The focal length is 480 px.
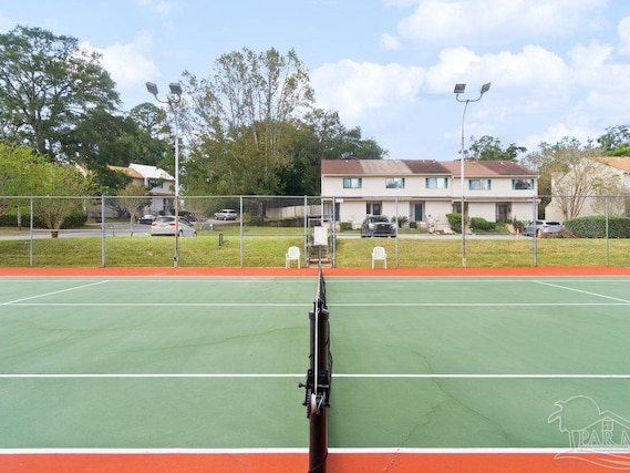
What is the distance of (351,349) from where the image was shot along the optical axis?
272 inches

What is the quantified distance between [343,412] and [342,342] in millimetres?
2823

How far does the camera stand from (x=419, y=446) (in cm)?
377

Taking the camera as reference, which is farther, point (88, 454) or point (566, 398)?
point (566, 398)

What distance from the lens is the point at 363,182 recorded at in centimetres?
4601

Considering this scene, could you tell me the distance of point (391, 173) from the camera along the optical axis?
45877 mm

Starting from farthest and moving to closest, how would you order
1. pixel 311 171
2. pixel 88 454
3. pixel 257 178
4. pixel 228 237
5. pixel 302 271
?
pixel 311 171 > pixel 257 178 > pixel 228 237 > pixel 302 271 > pixel 88 454

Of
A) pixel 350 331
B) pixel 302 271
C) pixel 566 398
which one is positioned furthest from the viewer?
pixel 302 271

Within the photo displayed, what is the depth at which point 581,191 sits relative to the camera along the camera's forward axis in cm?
4406

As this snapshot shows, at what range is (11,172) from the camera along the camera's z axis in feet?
71.6

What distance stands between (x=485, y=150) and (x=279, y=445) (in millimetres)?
75796

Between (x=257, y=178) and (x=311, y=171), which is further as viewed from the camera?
(x=311, y=171)

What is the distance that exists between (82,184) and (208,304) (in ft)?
82.1

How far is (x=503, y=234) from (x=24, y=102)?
4696 centimetres

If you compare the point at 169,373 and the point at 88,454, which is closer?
the point at 88,454

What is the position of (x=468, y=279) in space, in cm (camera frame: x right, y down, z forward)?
(521, 146, 1604)

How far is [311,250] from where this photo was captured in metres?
21.0

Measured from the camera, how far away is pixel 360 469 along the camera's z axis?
135 inches

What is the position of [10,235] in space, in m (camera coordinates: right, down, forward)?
(-16.02, -0.06, 25.25)

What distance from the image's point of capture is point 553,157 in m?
48.2

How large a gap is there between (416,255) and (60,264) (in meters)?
15.6

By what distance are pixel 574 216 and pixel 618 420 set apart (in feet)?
134

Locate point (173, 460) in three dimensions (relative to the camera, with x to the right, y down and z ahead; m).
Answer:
(-1.07, 1.69, 3.60)
